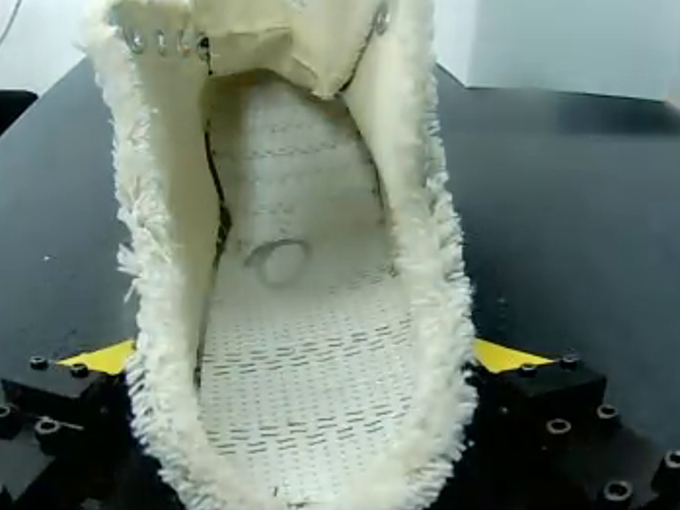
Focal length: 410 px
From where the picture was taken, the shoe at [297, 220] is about 152 mm away.
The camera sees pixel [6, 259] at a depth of 143 mm.
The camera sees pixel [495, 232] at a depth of 175 mm.
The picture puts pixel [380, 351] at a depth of 114 mm.
